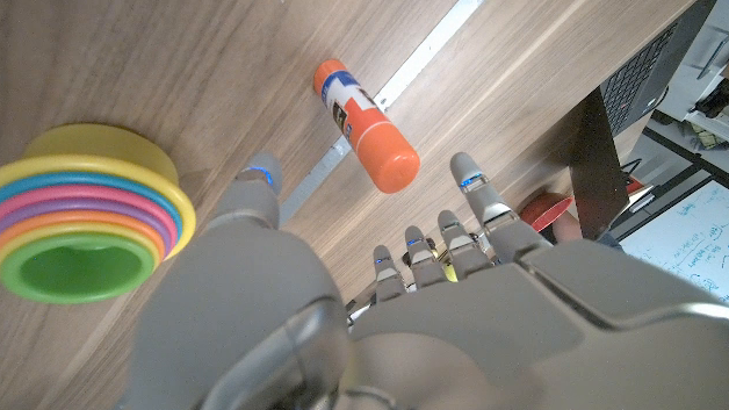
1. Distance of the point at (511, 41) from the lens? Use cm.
24.8 cm.
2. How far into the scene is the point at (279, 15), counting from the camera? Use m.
0.157 m.
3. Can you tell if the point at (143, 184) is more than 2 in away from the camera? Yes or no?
Yes.
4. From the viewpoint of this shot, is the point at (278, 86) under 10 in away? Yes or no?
Yes.
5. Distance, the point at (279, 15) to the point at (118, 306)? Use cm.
28.4 cm.
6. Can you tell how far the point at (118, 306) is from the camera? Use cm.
24.8 cm.
